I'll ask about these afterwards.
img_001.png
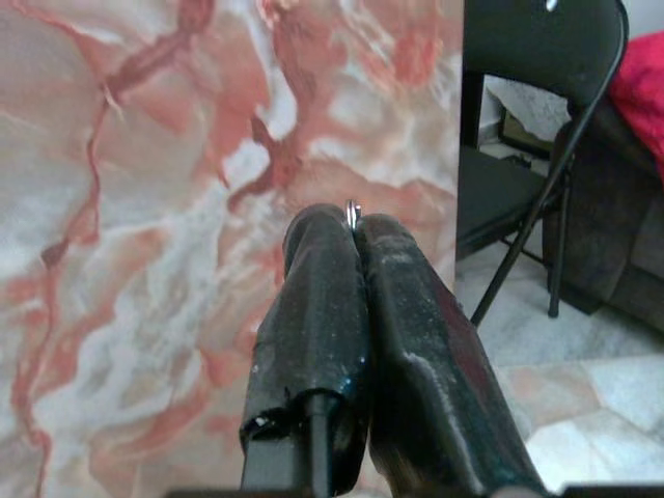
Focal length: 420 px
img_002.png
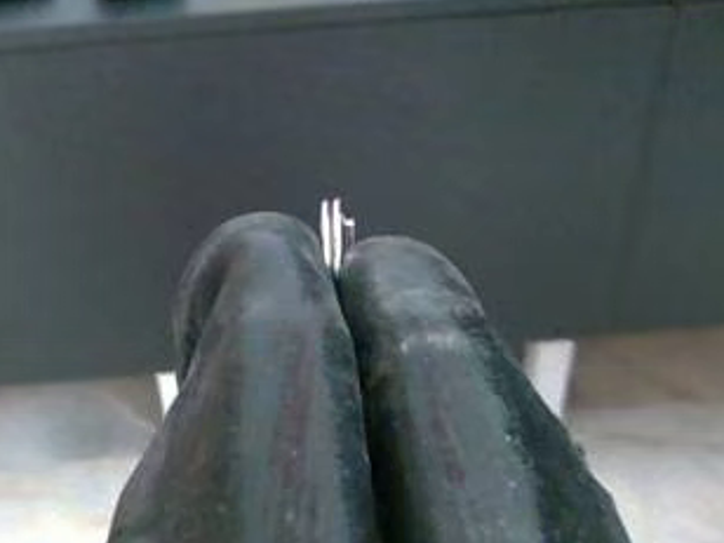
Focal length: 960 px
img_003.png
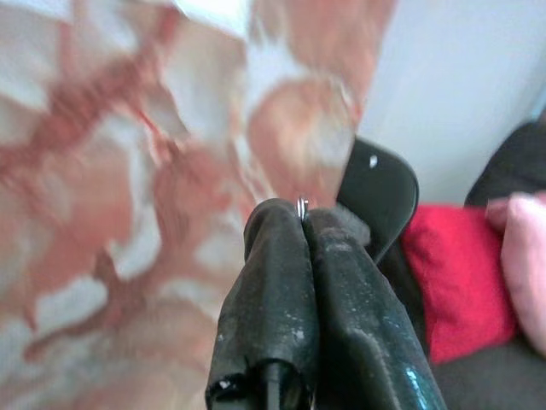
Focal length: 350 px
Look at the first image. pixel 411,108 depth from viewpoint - 292mm
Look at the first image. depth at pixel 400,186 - 317mm
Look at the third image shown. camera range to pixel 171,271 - 193mm
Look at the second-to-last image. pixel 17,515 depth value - 1009mm
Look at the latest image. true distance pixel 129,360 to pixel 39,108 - 151mm
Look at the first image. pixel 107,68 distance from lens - 185mm
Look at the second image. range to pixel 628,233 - 854mm
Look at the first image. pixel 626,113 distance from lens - 766mm
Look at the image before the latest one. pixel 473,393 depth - 66mm
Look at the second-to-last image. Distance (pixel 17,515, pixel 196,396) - 1047mm
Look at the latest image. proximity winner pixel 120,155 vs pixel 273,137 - pixel 120,155
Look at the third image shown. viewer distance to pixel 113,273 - 168mm
